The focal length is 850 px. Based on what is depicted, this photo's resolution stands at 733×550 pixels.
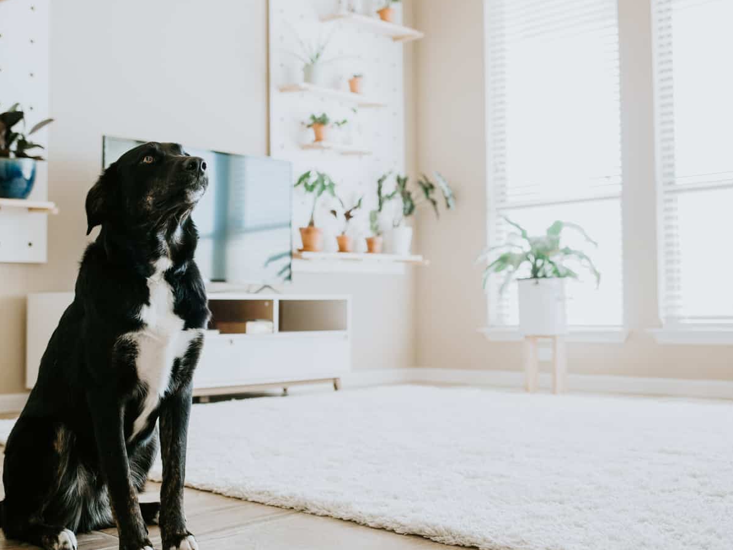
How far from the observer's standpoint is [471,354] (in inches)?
215

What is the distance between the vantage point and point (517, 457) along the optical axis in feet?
7.85

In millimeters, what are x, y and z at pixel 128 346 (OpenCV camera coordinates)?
(-410, 122, 1451)

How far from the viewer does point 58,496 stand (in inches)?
61.5

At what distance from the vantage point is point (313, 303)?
4879 millimetres

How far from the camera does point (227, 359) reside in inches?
163

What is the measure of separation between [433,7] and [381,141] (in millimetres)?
1033

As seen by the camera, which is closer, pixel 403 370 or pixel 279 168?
pixel 279 168

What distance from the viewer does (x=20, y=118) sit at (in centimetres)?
363

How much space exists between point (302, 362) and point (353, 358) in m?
0.86

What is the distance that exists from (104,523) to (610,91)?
4.06 metres

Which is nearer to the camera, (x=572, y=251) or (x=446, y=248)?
(x=572, y=251)

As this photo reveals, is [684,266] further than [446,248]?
No

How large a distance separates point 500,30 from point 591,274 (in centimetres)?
172

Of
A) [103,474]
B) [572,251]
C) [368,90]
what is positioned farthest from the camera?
[368,90]

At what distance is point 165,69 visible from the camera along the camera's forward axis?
4.47 meters

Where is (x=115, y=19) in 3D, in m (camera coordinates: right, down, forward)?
(-1.27, -1.30, 4.26)

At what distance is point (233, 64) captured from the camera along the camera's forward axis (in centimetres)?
481

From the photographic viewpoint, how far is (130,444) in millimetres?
1564

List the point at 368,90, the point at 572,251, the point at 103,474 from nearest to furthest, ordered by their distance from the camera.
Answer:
the point at 103,474 < the point at 572,251 < the point at 368,90

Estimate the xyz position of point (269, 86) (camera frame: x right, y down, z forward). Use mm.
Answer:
(-571, -1111, 4969)

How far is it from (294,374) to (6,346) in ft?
4.68

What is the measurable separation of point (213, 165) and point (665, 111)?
8.13 ft
